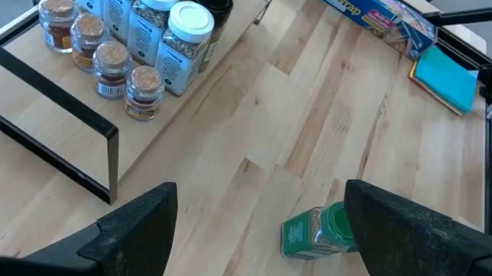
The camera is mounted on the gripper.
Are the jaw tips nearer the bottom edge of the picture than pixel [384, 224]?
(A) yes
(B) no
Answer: B
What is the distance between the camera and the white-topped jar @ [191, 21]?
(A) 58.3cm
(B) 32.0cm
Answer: B
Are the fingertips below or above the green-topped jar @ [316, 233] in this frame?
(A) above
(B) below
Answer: A
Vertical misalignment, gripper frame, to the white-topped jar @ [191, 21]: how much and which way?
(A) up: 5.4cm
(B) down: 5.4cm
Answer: A
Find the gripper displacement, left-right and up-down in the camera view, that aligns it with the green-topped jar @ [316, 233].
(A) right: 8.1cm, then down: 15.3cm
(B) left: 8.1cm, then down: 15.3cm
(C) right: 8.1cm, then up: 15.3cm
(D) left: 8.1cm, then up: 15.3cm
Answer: A
